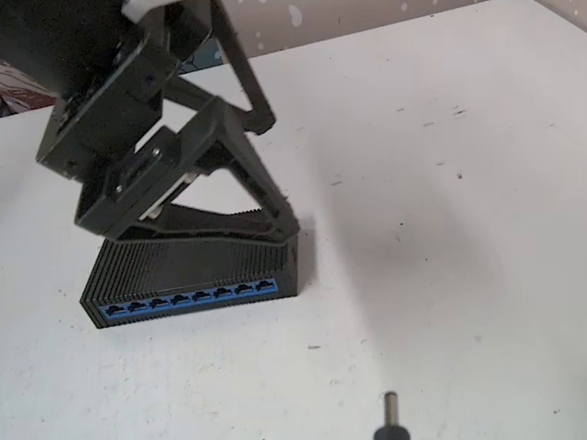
measured depth of the barrel plug at pixel (389, 433)	100 mm
measured depth of the switch at pixel (193, 276)	352 mm
measured depth of the point at (536, 324)	288 mm
